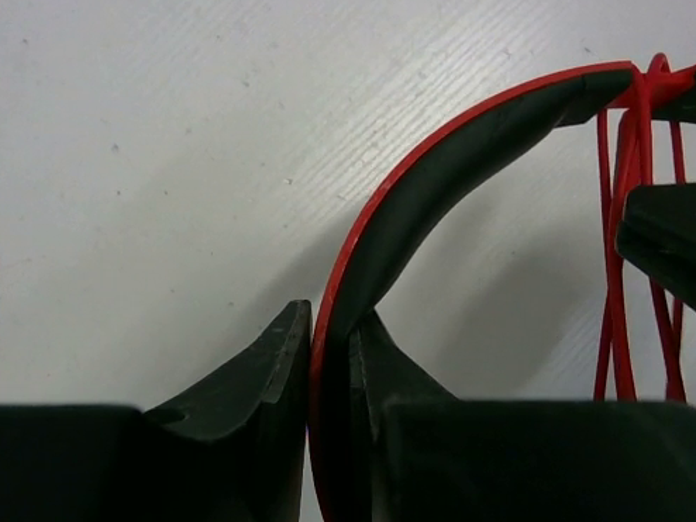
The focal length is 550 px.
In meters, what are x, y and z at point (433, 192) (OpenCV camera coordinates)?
(0.020, -0.017, 0.132)

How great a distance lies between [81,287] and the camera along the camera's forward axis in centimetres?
25.7

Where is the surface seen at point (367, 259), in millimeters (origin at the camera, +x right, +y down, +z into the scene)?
(4, 0, 126)

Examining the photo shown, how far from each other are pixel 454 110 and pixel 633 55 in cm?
9.8

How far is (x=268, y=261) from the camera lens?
26.4 cm

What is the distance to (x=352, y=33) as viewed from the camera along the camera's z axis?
26.4 cm

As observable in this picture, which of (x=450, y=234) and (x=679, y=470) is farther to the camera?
(x=450, y=234)

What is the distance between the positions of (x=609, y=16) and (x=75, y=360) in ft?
1.023

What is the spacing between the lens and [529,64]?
0.271 m

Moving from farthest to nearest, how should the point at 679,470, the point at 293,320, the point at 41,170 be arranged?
1. the point at 41,170
2. the point at 293,320
3. the point at 679,470

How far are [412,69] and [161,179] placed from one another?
0.131 meters

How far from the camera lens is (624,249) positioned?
12.7 cm

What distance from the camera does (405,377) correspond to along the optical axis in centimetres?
9.3

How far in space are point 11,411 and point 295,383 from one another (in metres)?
0.076

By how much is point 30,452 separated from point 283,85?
0.815 feet

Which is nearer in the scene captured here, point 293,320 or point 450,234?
point 293,320

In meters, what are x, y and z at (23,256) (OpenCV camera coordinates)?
(-0.151, -0.002, 0.255)

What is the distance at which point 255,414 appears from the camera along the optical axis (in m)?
0.075

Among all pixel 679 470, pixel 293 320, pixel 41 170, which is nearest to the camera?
pixel 679 470

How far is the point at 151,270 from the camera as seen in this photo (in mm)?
259

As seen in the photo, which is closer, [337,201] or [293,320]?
[293,320]

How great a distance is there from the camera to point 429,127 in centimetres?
26.8

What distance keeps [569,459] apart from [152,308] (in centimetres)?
25.1
